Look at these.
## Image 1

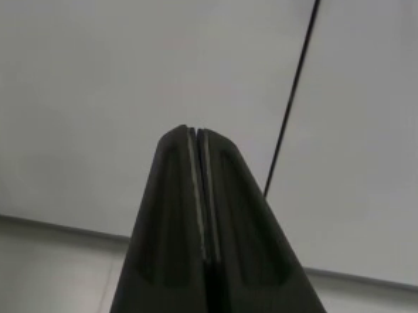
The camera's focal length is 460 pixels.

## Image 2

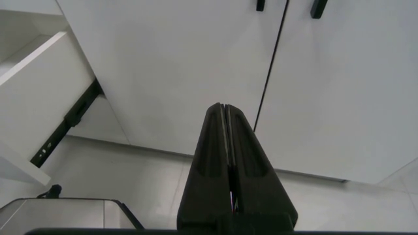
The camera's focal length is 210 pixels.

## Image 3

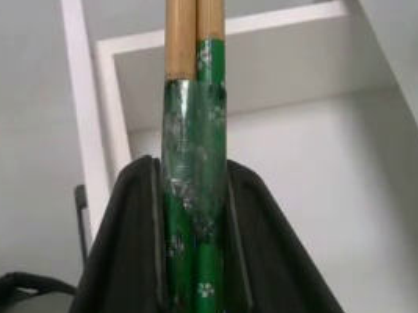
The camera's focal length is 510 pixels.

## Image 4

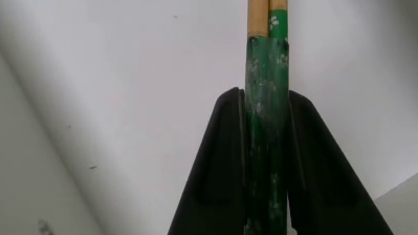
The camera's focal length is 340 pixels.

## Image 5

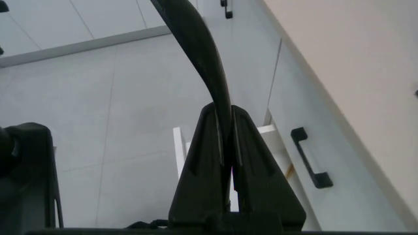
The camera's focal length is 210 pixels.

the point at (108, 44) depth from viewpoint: 66.2 inches
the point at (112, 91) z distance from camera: 56.8 inches
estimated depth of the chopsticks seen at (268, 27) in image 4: 4.3 inches
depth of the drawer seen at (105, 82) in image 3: 17.6 inches
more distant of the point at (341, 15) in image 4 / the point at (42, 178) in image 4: the point at (341, 15) in image 4
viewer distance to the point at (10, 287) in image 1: 28.9 inches
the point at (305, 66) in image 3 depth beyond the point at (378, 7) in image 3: 4.6 inches
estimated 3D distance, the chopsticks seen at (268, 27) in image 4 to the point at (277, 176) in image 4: 1.9 inches
